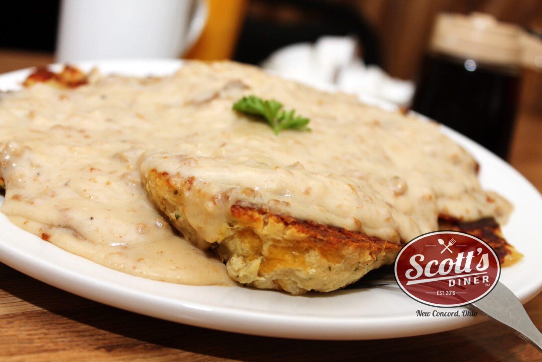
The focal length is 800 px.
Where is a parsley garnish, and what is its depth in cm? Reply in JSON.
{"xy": [271, 113], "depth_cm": 37.1}
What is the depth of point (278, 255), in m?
0.298
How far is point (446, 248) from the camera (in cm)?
32.9
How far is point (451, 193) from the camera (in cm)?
37.6
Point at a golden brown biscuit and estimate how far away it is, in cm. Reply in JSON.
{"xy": [277, 243], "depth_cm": 29.8}
